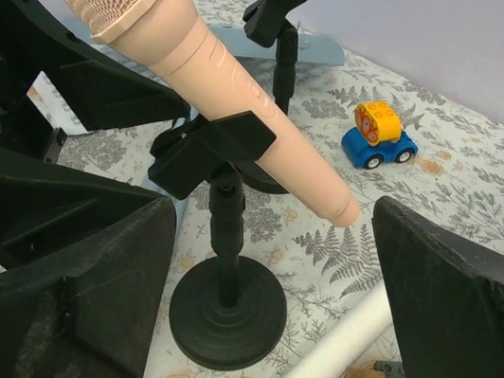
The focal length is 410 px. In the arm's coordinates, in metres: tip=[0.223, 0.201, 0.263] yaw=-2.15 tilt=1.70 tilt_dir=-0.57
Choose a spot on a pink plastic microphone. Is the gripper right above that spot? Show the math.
Pink plastic microphone: pixel (192, 75)
Spot straight below the gripper: below the image
Gap right in the image: about -0.040 m
Gap up in the image: about 0.073 m
Image right, in the arm's axes = (cos(yaw), sin(yaw)) = (cos(-2.15), sin(-2.15)) = (-0.547, -0.837)
Image up, in the arm's axes = (-sin(yaw), cos(yaw)) = (0.837, -0.547)
Move = gap right * image right + gap up * image up = -0.040 * (-0.547, -0.837) + 0.073 * (0.837, -0.547) = (0.083, -0.006) m
Goal = tip + move = (0.223, 0.201) + (0.083, -0.006) = (0.306, 0.195) m
Distance to move = sqrt(0.083^2 + (-0.006)^2) = 0.083 m
Lined up (within 0.02 m)? 0.083 >= 0.02, so no
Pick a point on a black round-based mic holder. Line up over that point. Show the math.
Black round-based mic holder: pixel (228, 302)
Spot straight below the gripper: below the image
Gap right in the image: about -0.027 m
Gap up in the image: about 0.082 m
Image right, in the arm's axes = (cos(yaw), sin(yaw)) = (cos(-2.15), sin(-2.15)) = (-0.547, -0.837)
Image up, in the arm's axes = (-sin(yaw), cos(yaw)) = (0.837, -0.547)
Move = gap right * image right + gap up * image up = -0.027 * (-0.547, -0.837) + 0.082 * (0.837, -0.547) = (0.083, -0.022) m
Goal = tip + move = (0.223, 0.201) + (0.083, -0.022) = (0.306, 0.179) m
Distance to move = sqrt(0.083^2 + (-0.022)^2) = 0.086 m
Already lined up (within 0.02 m)? 0.086 >= 0.02, so no
